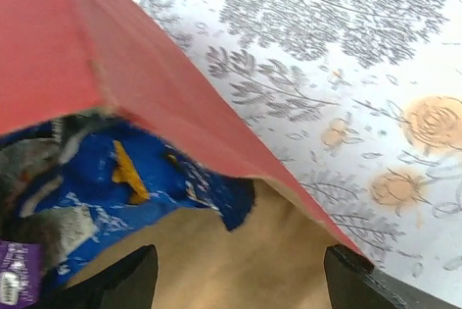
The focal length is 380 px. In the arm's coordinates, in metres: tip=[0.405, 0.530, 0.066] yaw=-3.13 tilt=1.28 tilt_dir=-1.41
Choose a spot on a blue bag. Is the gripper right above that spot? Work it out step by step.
Blue bag: pixel (132, 178)
Going straight down, the gripper lands at: (284, 275)
Error right in the image ~ -0.075 m
Error up in the image ~ 0.056 m
Image right, in the arm's axes = (cos(yaw), sin(yaw)) = (cos(-3.13), sin(-3.13)) = (-1.000, -0.012)
Image up, in the arm's axes = (-sin(yaw), cos(yaw)) = (0.012, -1.000)
Move = error right * image right + error up * image up = -0.075 * (-1.000, -0.012) + 0.056 * (0.012, -1.000) = (0.076, -0.055) m
Goal = tip + move = (0.405, 0.530) + (0.076, -0.055) = (0.481, 0.475) m
Length of the move = sqrt(0.076**2 + (-0.055)**2) = 0.094 m
Lined up (within 0.02 m)? 0.094 >= 0.02, so no
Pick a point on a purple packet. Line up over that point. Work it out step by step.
Purple packet: pixel (9, 282)
Going straight down, the gripper lands at: (284, 275)
Error right in the image ~ -0.180 m
Error up in the image ~ 0.006 m
Image right, in the arm's axes = (cos(yaw), sin(yaw)) = (cos(-3.13), sin(-3.13)) = (-1.000, -0.012)
Image up, in the arm's axes = (-sin(yaw), cos(yaw)) = (0.012, -1.000)
Move = error right * image right + error up * image up = -0.180 * (-1.000, -0.012) + 0.006 * (0.012, -1.000) = (0.180, -0.004) m
Goal = tip + move = (0.405, 0.530) + (0.180, -0.004) = (0.585, 0.526) m
Length of the move = sqrt(0.180**2 + (-0.004)**2) = 0.180 m
Already lined up (within 0.02 m)? 0.180 >= 0.02, so no
